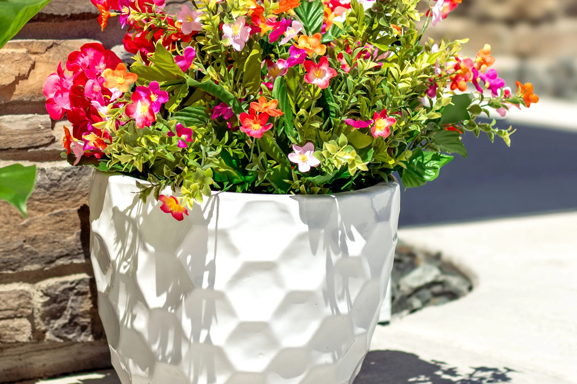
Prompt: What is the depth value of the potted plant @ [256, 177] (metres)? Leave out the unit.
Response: 1.25

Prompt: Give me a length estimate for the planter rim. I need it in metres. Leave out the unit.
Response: 0.30

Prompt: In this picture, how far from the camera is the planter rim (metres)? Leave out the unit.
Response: 1.21

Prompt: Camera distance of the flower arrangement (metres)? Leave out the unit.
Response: 1.25

